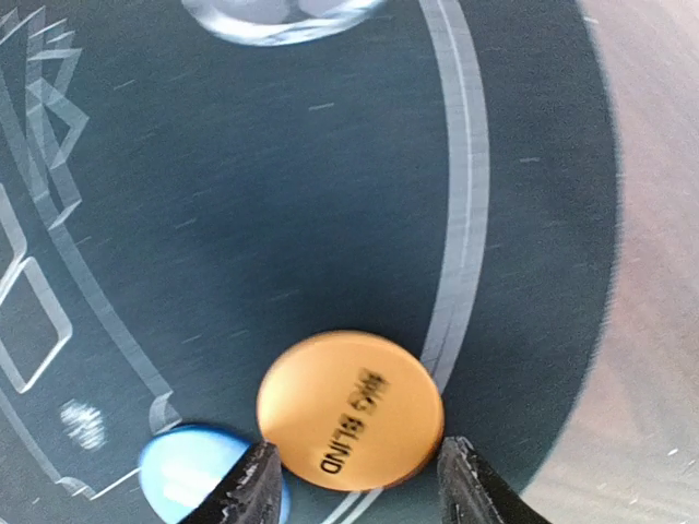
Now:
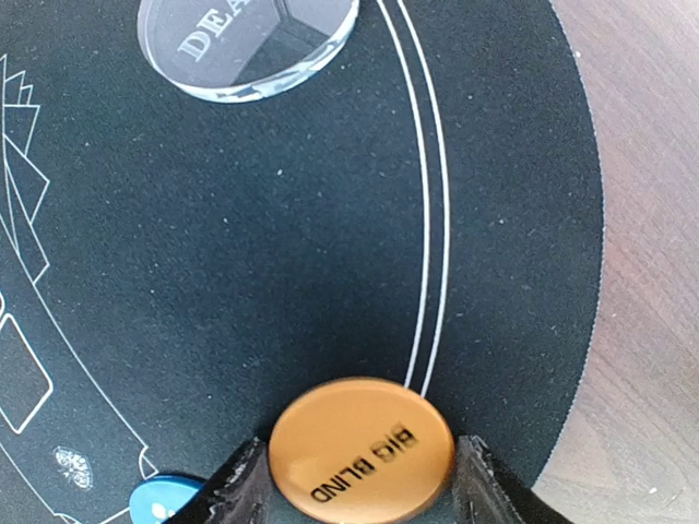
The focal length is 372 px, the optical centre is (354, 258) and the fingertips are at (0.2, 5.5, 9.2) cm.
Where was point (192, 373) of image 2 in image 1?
[221, 309]
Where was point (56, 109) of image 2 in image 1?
[96, 52]
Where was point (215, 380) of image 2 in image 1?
[244, 315]
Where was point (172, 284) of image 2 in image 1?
[201, 217]
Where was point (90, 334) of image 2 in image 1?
[115, 272]
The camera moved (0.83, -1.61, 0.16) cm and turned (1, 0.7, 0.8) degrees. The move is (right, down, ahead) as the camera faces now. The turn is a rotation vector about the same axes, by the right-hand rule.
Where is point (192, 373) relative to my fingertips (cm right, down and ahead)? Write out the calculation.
In image 1: (221, 309)
Lens distortion: too large to triangulate
Depth ≈ 9.1 cm
Right of the camera ≈ -4.4 cm
Down from the camera ≈ 3.1 cm
Offset = (right, down, depth) - fingertips = (-4.4, 3.1, 9.1) - (0.2, 5.5, 9.2) = (-4.6, -2.4, -0.1) cm
Is that point where the fingertips would close? no
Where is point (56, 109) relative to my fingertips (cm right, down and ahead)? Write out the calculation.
In image 1: (96, 52)
Lens distortion: too large to triangulate
Depth ≈ 8.6 cm
Right of the camera ≈ -9.7 cm
Down from the camera ≈ -4.8 cm
Offset = (right, down, depth) - fingertips = (-9.7, -4.8, 8.6) - (0.2, 5.5, 9.2) = (-9.9, -10.3, -0.6) cm
Is that point where the fingertips would close? no
